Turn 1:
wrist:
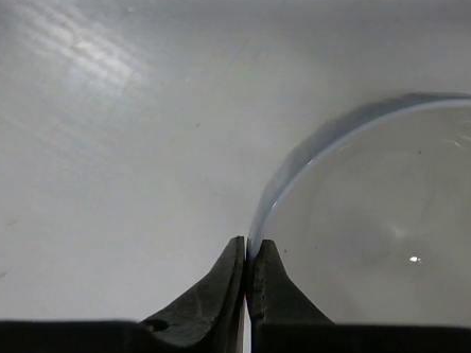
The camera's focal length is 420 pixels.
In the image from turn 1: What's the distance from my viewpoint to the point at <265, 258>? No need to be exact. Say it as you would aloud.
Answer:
twelve centimetres
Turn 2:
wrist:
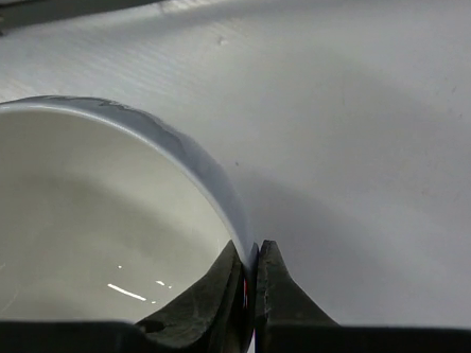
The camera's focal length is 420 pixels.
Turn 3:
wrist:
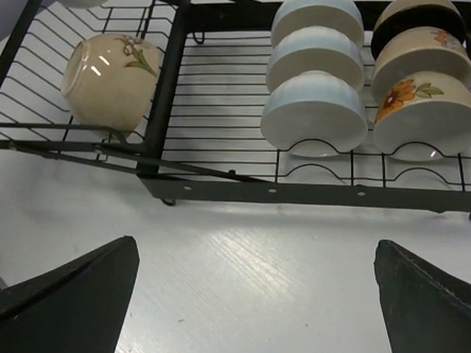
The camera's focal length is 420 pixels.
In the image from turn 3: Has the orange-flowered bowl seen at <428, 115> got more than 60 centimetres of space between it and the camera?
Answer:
nope
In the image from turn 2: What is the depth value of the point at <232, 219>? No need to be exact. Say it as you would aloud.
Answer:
twelve centimetres
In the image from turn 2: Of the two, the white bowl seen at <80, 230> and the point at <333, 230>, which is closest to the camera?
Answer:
the white bowl seen at <80, 230>
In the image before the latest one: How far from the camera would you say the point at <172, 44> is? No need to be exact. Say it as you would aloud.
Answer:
thirty-four centimetres
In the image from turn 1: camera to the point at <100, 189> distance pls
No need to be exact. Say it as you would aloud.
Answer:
twenty centimetres
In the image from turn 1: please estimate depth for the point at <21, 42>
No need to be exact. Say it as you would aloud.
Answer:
seventeen centimetres
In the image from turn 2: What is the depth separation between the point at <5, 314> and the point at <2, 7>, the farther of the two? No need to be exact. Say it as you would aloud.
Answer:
twelve centimetres
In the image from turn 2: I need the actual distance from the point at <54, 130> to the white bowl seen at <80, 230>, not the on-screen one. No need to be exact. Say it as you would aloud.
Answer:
five centimetres
